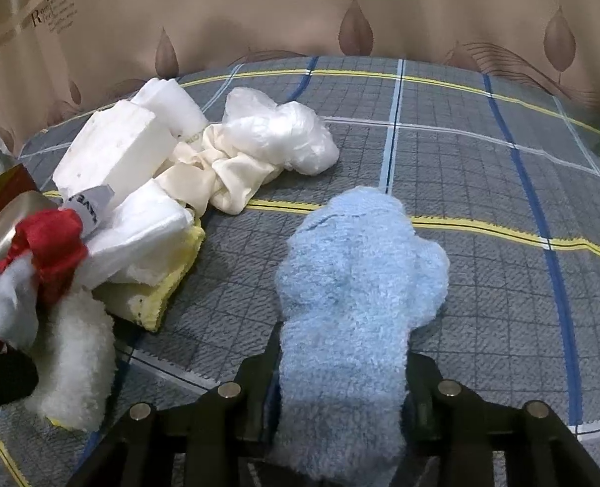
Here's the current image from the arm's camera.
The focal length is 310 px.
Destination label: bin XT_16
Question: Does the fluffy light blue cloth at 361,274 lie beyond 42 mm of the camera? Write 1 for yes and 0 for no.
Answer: 1

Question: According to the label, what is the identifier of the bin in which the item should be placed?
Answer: The item should be placed in bin XT_16.

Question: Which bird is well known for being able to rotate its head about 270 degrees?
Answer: The owl is well known for this ability.

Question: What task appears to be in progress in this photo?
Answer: Picking up or moving a cloth.

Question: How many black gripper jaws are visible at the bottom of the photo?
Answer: Two black gripper jaws are visible.

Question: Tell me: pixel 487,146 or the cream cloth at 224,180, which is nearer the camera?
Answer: cream cloth at 224,180

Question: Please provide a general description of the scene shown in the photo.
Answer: A black gripper holds a fluffy light blue cloth above a grey plaid surface with blue, yellow and white stripes. To the left lies a pile of mostly white and cream items, including a white block, with some red and yellow material among them. A beige fabric backdrop with a brown leaf pattern is visible behind the surface.

